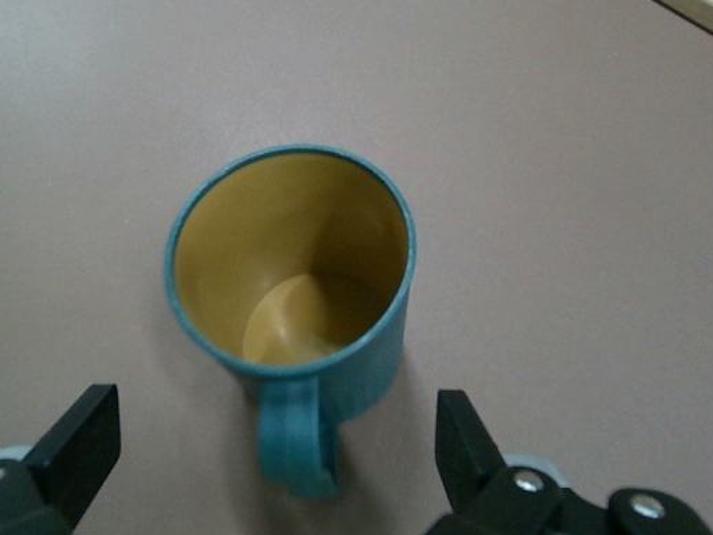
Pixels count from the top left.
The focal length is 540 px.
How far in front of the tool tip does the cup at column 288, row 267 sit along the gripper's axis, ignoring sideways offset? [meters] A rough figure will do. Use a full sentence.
The approach-axis offset between the TCP and the cup at column 288, row 267 is 0.10 m.
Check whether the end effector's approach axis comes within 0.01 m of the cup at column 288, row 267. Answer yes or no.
no
